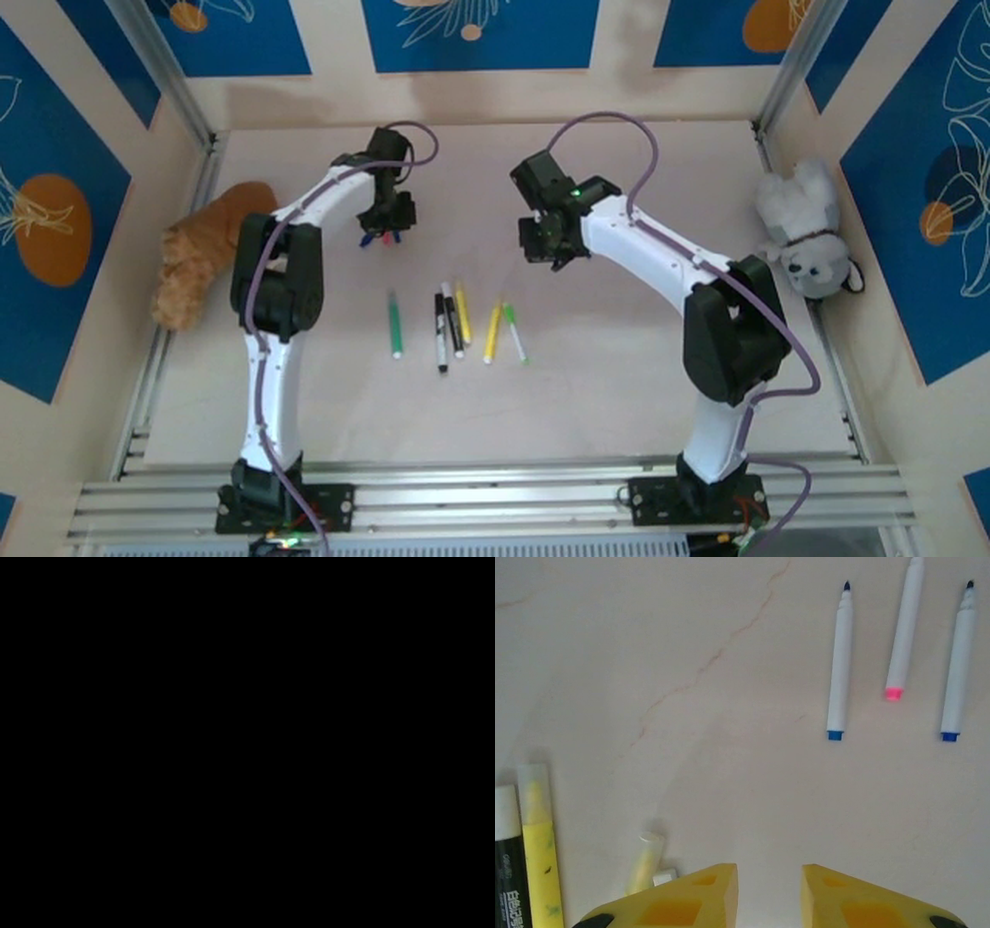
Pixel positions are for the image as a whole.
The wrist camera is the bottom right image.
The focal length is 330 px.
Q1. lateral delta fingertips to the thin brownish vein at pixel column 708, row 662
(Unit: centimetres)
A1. left: 3.6 cm

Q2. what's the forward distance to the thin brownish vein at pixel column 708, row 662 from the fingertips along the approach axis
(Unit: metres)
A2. ~0.130 m

